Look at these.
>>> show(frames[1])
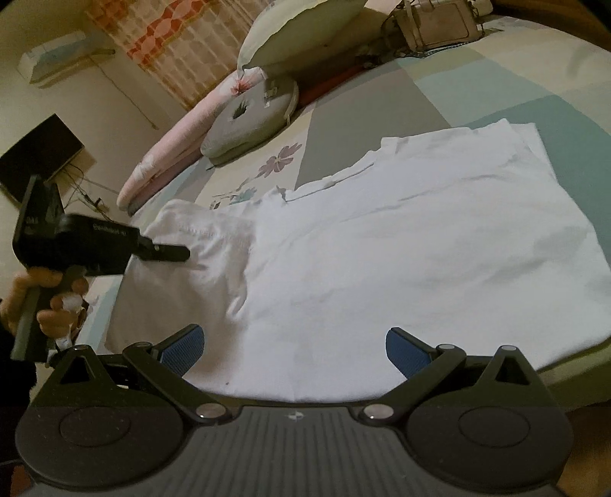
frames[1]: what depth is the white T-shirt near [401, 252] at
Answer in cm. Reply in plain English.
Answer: In camera coordinates, the white T-shirt near [401, 252] has a depth of 21.7cm.
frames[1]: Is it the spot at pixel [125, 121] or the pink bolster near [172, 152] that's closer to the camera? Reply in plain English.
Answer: Between the spot at pixel [125, 121] and the pink bolster near [172, 152], the one that comes first in depth is the pink bolster near [172, 152].
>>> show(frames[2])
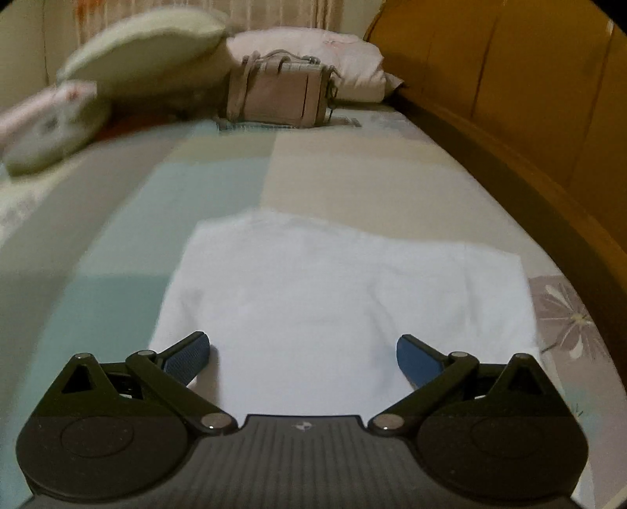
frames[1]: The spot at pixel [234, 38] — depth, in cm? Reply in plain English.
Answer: The distance from the camera to the spot at pixel [234, 38] is 190.7cm.
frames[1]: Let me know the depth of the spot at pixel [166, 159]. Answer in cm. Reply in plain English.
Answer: Seen from the camera, the spot at pixel [166, 159] lies at a depth of 110.3cm.
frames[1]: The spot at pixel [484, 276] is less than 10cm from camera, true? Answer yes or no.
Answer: No.
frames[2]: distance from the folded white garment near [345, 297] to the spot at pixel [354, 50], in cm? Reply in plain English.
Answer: The direct distance between the folded white garment near [345, 297] and the spot at pixel [354, 50] works out to 75.3cm.
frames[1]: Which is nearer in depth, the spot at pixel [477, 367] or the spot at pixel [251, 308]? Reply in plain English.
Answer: Comparing how far the spot at pixel [477, 367] and the spot at pixel [251, 308] are from the camera, the nearer is the spot at pixel [477, 367].
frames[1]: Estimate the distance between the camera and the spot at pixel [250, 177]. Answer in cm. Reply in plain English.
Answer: The range from the camera to the spot at pixel [250, 177] is 57.6cm.
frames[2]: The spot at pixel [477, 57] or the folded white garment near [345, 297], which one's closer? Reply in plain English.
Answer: Of the folded white garment near [345, 297] and the spot at pixel [477, 57], the shallower in depth is the folded white garment near [345, 297].
